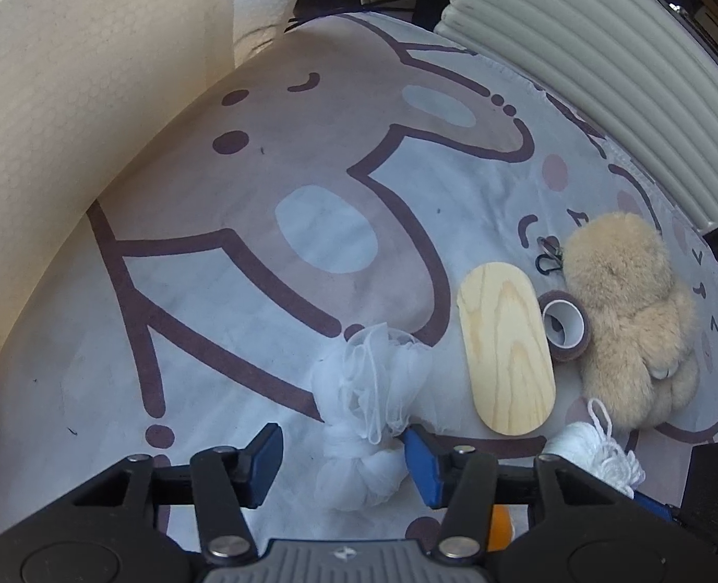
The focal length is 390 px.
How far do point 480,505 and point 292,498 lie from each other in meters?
0.12

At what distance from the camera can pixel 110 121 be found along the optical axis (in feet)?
0.63

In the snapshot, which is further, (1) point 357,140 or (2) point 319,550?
(1) point 357,140

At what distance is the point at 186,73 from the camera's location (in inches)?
9.29

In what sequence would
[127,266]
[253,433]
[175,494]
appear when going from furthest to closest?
1. [127,266]
2. [253,433]
3. [175,494]

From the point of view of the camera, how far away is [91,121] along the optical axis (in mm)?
176

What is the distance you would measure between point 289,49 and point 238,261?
219mm

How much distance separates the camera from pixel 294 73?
10.91 inches

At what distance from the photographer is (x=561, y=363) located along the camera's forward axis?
0.735ft

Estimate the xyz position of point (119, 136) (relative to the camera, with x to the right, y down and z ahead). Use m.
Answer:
(-0.154, -0.108, 0.207)

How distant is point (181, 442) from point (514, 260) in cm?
22.5

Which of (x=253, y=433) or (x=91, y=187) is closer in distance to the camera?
(x=253, y=433)

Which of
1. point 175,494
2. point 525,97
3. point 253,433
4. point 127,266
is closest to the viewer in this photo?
point 175,494

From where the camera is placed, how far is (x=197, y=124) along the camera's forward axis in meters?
0.24

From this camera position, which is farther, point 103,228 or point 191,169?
point 191,169

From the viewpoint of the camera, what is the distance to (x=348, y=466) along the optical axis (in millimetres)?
143

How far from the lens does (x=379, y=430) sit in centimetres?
13.3

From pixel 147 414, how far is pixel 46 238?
0.436 feet

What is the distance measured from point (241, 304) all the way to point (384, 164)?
13.3 cm

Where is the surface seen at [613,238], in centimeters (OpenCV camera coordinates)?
(15.4, -3.7, 20.0)

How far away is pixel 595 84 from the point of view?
12.14 inches

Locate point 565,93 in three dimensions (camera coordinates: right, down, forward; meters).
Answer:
(0.220, -0.220, 0.338)

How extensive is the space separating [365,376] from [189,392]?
0.09 m
